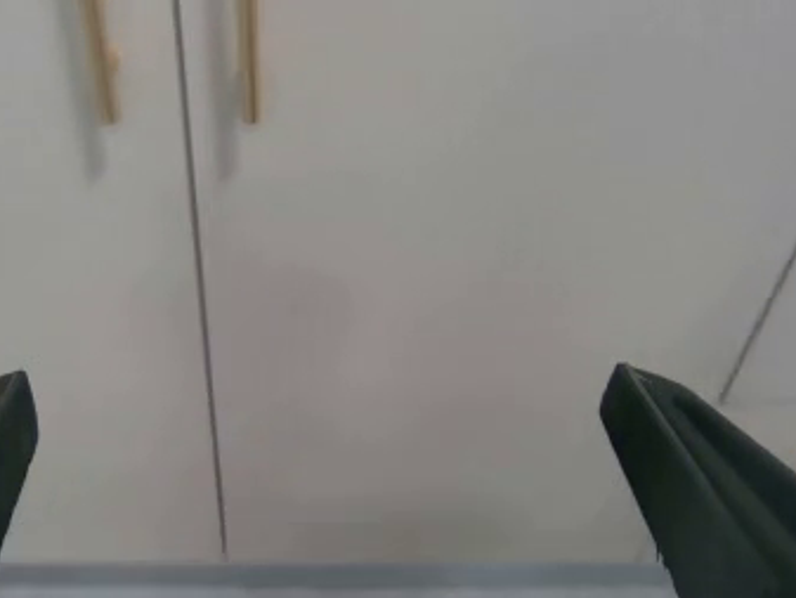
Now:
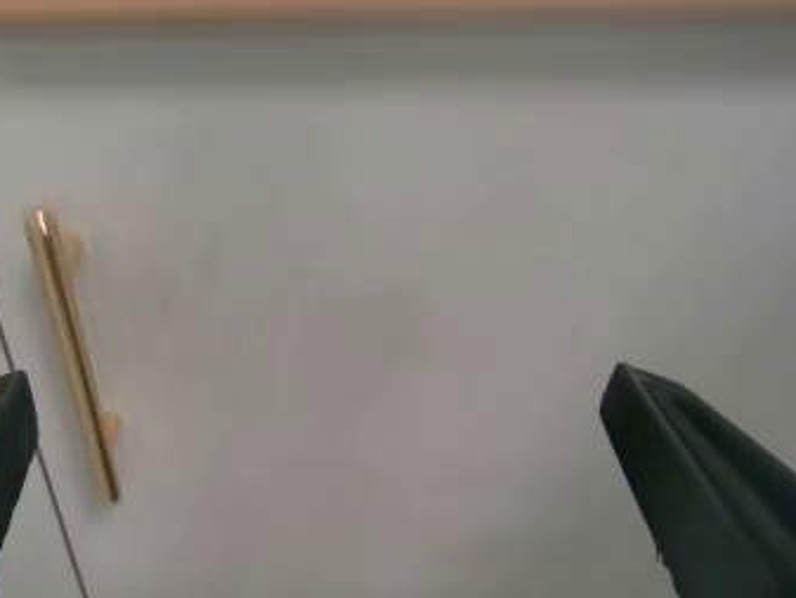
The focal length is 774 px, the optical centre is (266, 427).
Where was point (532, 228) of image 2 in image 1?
out of view
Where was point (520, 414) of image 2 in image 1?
[588, 29]
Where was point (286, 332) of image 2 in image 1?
out of view
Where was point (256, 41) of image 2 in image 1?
out of view
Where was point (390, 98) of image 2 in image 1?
out of view
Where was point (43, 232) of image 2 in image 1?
out of view
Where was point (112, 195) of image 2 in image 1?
out of view
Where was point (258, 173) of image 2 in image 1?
out of view
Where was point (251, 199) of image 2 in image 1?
out of view
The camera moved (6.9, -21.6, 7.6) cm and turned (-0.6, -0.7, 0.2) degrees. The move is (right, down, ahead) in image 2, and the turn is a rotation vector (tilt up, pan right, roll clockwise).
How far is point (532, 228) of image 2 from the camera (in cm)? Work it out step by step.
Match in image 1: out of view, so can't triangulate
Estimated depth ≈ 26.7 cm
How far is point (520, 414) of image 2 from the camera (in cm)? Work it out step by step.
Match in image 1: (588, 29)
Lens distortion: small
With the camera's turn undone = (588, 29) rotated by (0.6, 0.7, -0.2) degrees = (600, 15)
Shift in y = 15 - 414 = -399 px
Pixels from centre = 15 - 427 = -412 px
Depth = (focal length × move down - pixels from centre × move ahead) / shift = (774 × (-21.6) - (-412) × 7.6) / (-399) = (-16718.4 - (-3131.2)) / (-399) = -13587.2 / (-399) = 34.1 cm
